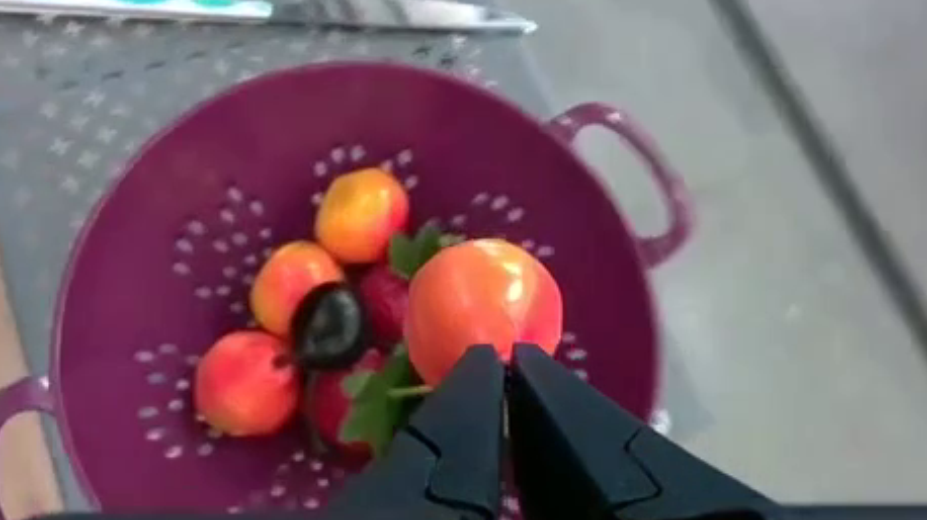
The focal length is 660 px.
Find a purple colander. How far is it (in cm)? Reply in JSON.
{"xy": [175, 213], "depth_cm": 18.8}
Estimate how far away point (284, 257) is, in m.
0.200
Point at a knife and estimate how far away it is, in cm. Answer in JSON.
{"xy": [217, 3], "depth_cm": 26.1}
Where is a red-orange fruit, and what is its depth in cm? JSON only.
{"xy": [480, 306], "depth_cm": 12.4}
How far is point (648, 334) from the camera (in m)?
0.177
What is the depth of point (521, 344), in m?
0.105
